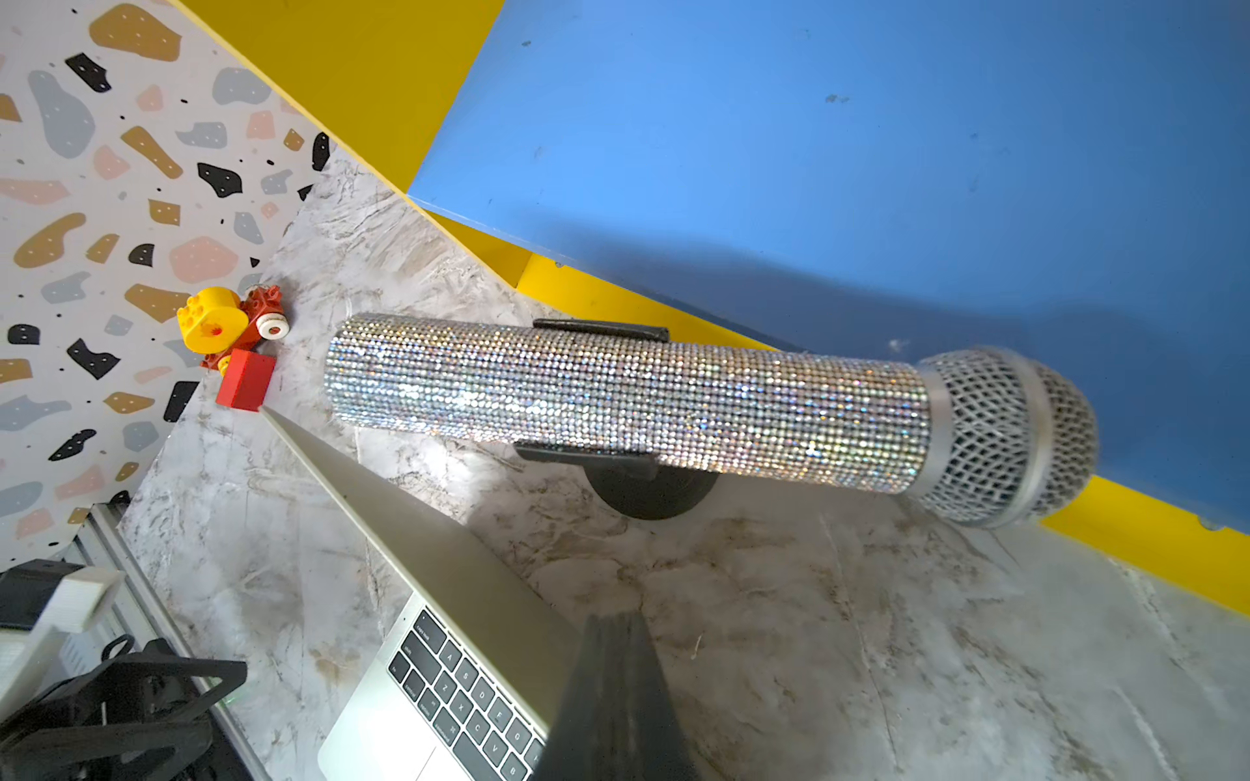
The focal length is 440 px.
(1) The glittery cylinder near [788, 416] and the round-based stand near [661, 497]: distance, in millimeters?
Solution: My estimate is 201 mm.
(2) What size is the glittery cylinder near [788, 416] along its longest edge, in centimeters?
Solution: 18 cm, roughly.
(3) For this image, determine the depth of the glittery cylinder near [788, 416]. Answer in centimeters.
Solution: Maybe 13 cm.
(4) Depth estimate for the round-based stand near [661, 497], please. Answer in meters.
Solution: Depth: 0.31 m.
